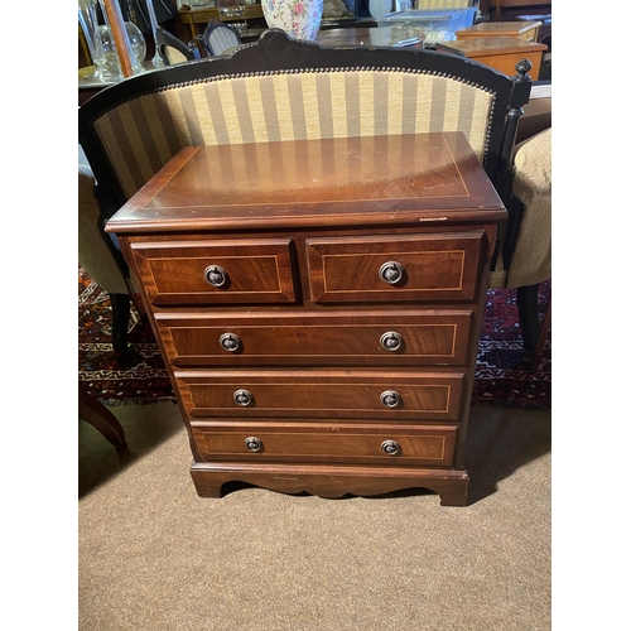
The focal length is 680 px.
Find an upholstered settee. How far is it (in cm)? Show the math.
Pixel: (292, 112)
Edges: (80, 139), (526, 90)
Size in the image = √((526 − 80)² + (139 − 90)²) = 449 px
Real size ≈ 103.5 cm
Depth = focal length × real size ÷ size in the image = 680 × 103.5 ÷ 449 = 156.7 cm
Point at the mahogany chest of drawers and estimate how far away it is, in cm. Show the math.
Pixel: (318, 307)
Edges: (250, 144), (398, 489)
Size in the image = √((398 − 250)² + (489 − 144)²) = 375 px
Real size ≈ 76.1 cm
Depth = focal length × real size ÷ size in the image = 680 × 76.1 ÷ 375 = 138.0 cm
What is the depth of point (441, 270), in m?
1.28
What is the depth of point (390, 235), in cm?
124.8
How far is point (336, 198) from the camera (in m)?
1.27
